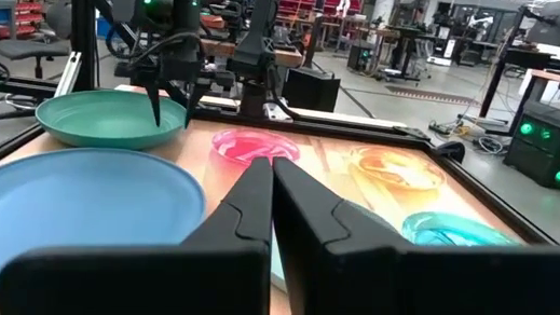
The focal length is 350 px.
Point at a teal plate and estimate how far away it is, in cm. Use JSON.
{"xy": [103, 119], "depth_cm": 65.2}
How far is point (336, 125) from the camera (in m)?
0.756
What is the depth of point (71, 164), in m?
0.461
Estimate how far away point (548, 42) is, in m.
3.088
